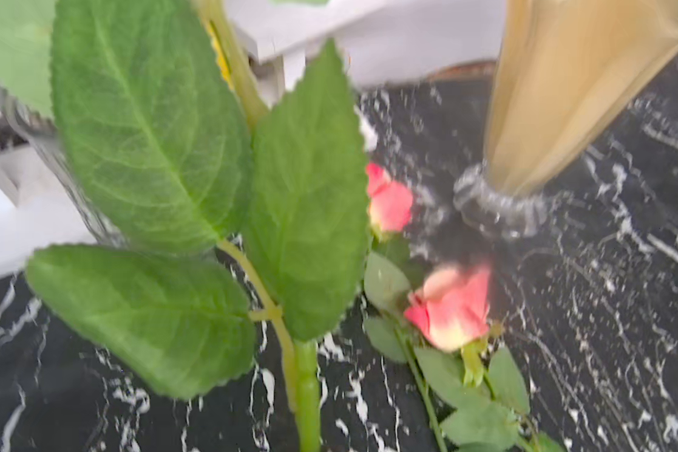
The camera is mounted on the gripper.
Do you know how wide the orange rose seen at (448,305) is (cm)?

5.8 cm.

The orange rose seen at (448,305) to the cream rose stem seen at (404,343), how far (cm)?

5.1 cm.

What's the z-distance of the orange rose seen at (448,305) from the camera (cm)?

30.0 cm.

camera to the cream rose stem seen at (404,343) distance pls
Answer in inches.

12.9 in.

